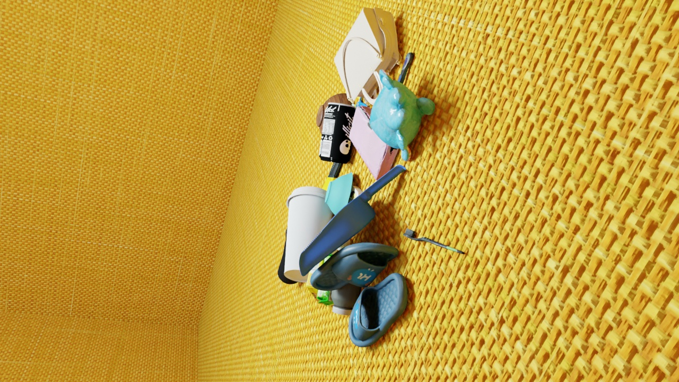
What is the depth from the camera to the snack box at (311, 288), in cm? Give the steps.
Edge pixels: (327, 256), (329, 304)
Actual span across the view ~ 11.1 cm
Span in the image = sqrt((329 - 327)**2 + (304 - 256)**2) = 48 px
Focal length ~ 490 px
Depth = focal length * actual span / span in the image = 490 * 11.1 / 48 = 113.3 cm
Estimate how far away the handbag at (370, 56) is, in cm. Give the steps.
Edge pixels: (391, 15), (346, 94)
Actual span across the view ~ 21.3 cm
Span in the image = sqrt((391 - 346)**2 + (94 - 15)**2) = 91 px
Depth = focal length * actual span / span in the image = 490 * 21.3 / 91 = 114.7 cm
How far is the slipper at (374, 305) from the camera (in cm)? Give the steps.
Edge pixels: (403, 277), (350, 339)
Actual span across the view ~ 15.5 cm
Span in the image = sqrt((403 - 350)**2 + (339 - 277)**2) = 82 px
Depth = focal length * actual span / span in the image = 490 * 15.5 / 82 = 92.6 cm
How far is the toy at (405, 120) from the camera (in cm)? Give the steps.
Edge pixels: (378, 74), (434, 109)
Actual span across the view ~ 12.3 cm
Span in the image = sqrt((434 - 378)**2 + (109 - 74)**2) = 66 px
Depth = focal length * actual span / span in the image = 490 * 12.3 / 66 = 91.3 cm
